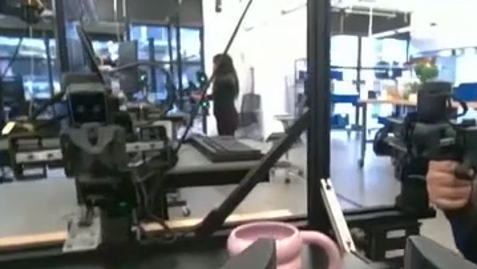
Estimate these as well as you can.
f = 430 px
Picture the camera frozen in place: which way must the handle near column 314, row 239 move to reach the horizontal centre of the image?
Left
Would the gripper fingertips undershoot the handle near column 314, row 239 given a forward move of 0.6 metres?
No
